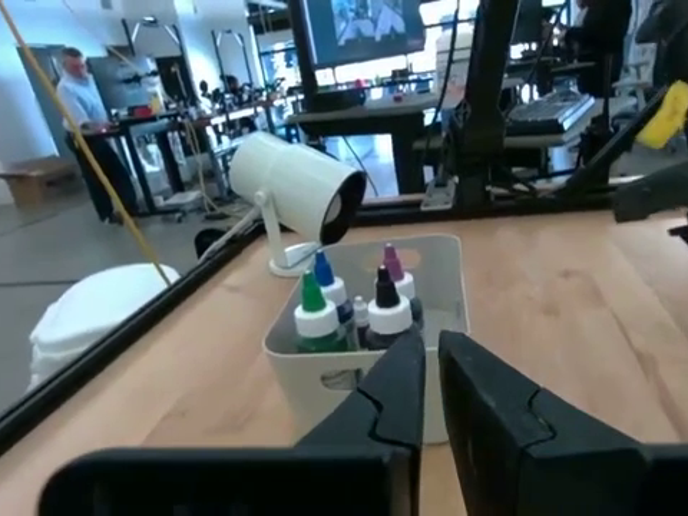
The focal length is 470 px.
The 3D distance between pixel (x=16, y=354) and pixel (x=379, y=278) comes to 286 cm.
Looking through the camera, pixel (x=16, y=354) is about 252 cm away.
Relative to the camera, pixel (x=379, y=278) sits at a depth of 27 cm.
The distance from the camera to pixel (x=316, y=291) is 29 cm.
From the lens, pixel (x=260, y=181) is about 60 cm away.
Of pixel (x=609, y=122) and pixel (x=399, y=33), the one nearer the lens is pixel (x=609, y=122).
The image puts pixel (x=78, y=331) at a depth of 118 cm.
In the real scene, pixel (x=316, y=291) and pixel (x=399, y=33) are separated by 115 cm, point to point.
